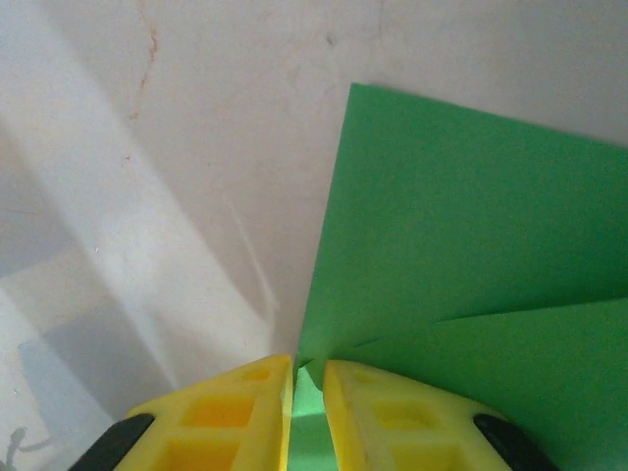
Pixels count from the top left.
the spot at (x=190, y=294) depth estimate:
110 mm
proximity winner the paper at (x=472, y=244) vs the spot at (x=246, y=195):
the paper at (x=472, y=244)
farther from viewpoint the spot at (x=591, y=103) vs the spot at (x=290, y=395):
the spot at (x=290, y=395)
greater camera distance (the spot at (x=382, y=370), the spot at (x=355, y=30)):
the spot at (x=382, y=370)
viewer distance to the spot at (x=481, y=322):
64 mm
range the spot at (x=355, y=30) to the spot at (x=591, y=103):
35 mm
